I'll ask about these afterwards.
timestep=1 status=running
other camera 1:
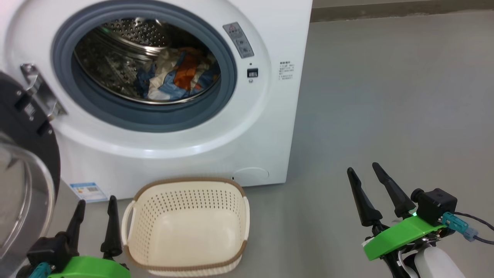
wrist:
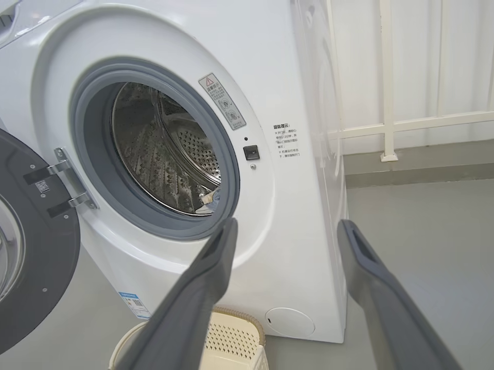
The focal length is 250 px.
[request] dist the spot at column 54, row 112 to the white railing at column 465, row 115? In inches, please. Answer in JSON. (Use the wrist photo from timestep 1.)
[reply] {"answer_in": 48.2}
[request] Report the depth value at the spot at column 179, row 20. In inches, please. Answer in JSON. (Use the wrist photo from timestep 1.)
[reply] {"answer_in": 11.8}
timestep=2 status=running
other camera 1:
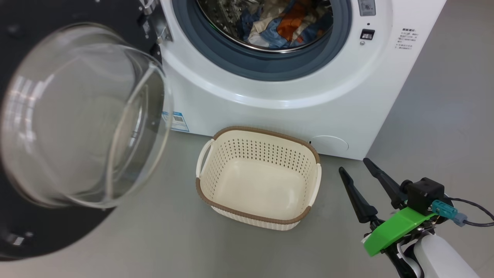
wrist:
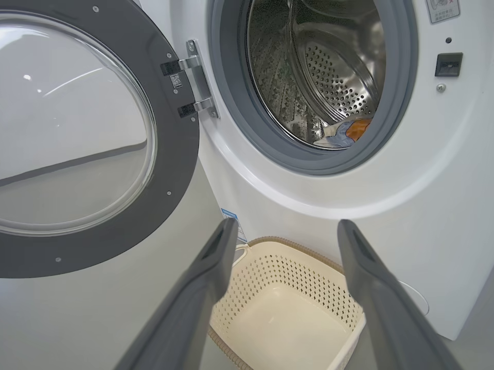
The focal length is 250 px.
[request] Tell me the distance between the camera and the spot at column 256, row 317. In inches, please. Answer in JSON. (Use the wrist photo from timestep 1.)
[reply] {"answer_in": 20.5}
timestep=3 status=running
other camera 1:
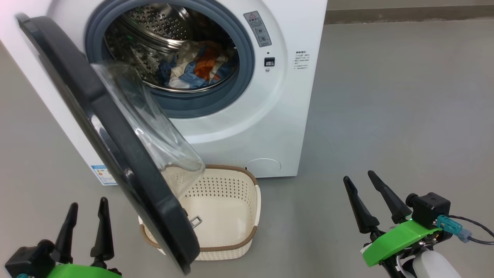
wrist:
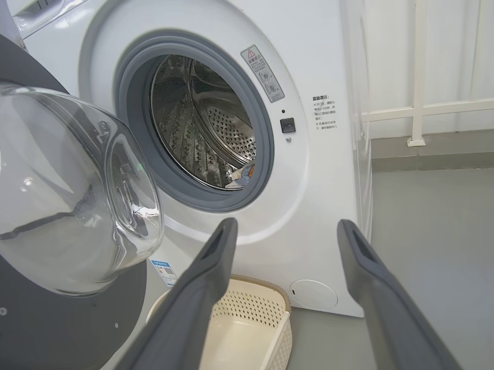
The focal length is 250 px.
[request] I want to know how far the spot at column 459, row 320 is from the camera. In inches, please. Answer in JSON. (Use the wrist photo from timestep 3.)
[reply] {"answer_in": 17.2}
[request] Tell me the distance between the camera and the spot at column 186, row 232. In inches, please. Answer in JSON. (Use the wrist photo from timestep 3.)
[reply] {"answer_in": 23.1}
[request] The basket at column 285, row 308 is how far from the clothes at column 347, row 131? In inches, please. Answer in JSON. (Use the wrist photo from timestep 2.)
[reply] {"answer_in": 15.2}
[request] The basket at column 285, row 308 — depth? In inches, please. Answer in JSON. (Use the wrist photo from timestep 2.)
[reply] {"answer_in": 20.5}
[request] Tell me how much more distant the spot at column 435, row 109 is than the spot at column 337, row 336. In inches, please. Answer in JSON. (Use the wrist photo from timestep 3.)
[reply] {"answer_in": 14.2}
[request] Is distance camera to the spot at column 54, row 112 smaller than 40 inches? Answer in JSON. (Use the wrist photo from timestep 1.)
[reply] {"answer": true}
